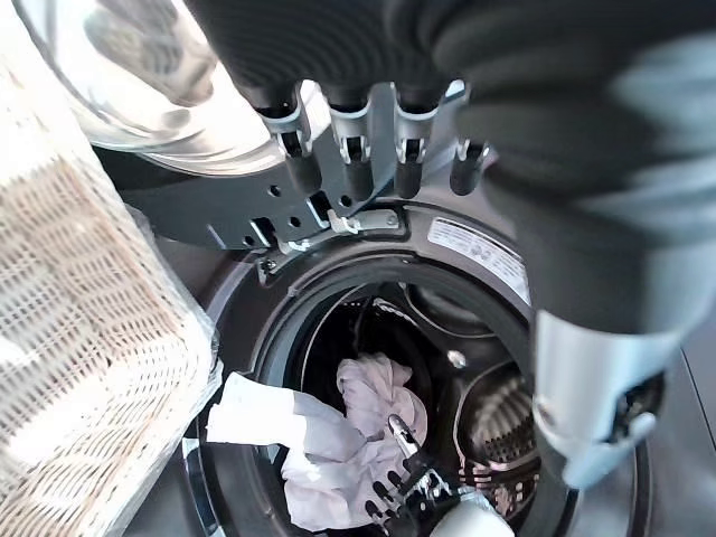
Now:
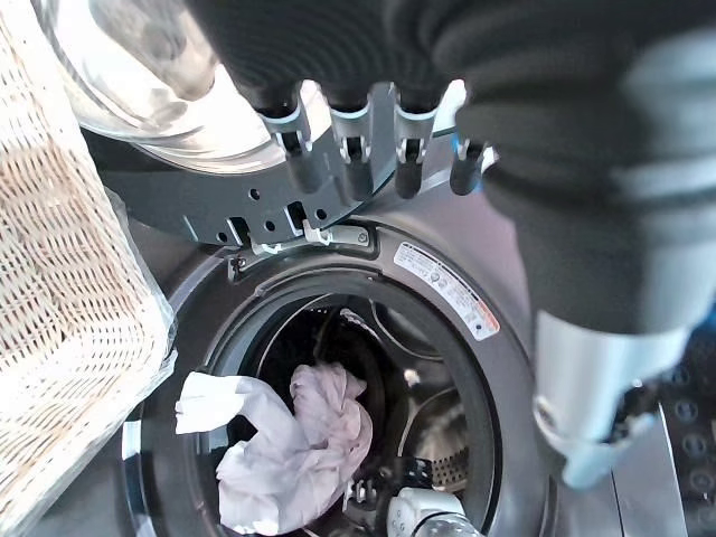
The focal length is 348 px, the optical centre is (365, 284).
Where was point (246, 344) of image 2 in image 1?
[288, 345]
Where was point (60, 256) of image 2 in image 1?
[93, 282]
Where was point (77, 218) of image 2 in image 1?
[103, 240]
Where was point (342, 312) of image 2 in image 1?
[375, 302]
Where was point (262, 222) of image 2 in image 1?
[286, 218]
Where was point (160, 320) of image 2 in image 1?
[201, 333]
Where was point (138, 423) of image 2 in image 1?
[195, 436]
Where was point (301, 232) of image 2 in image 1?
[327, 223]
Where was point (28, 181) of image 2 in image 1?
[48, 209]
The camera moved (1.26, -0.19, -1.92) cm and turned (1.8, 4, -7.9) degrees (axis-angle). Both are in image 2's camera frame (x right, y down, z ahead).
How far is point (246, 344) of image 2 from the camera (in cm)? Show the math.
In image 1: (288, 345)
Lens distortion: small
Corrected for the turn = (288, 345) rotated by (-1.8, -4, 7.9) degrees = (253, 344)
Shift in x = 253 − 246 = 7 px, too small to triangulate
Depth by eye ≈ 44.2 cm
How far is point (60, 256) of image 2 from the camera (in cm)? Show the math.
In image 1: (93, 282)
Lens distortion: small
Corrected for the turn = (93, 282) rotated by (-1.8, -4, 7.9) degrees = (54, 252)
Shift in x = 54 − 60 = -6 px, too small to triangulate
Depth by eye ≈ 25.9 cm
